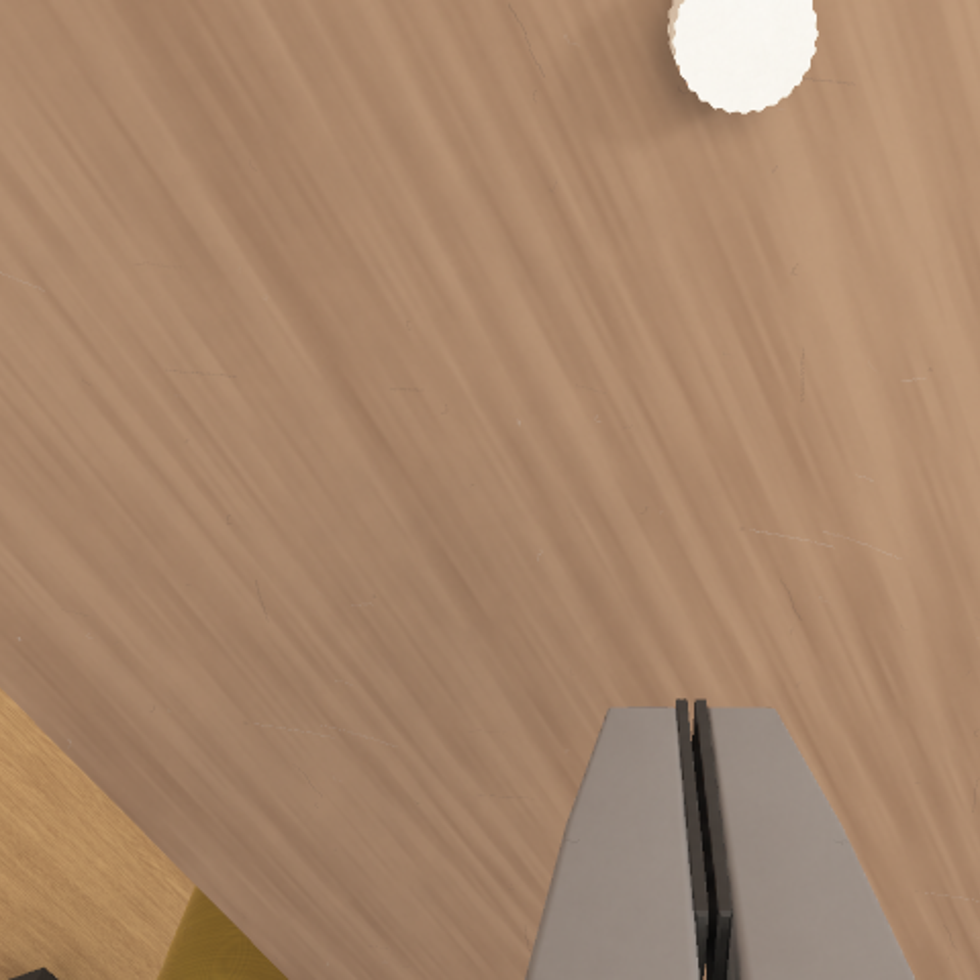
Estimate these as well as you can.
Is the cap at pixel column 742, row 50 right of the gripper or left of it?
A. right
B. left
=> A. right
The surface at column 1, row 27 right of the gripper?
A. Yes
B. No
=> B. No
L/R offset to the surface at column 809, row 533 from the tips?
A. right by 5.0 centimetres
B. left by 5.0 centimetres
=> A. right by 5.0 centimetres
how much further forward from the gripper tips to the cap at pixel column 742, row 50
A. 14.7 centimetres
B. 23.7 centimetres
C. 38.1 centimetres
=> A. 14.7 centimetres
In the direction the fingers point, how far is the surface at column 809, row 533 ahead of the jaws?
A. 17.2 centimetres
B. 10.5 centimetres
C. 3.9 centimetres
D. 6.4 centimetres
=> A. 17.2 centimetres
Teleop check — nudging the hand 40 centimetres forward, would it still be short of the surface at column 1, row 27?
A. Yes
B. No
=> B. No
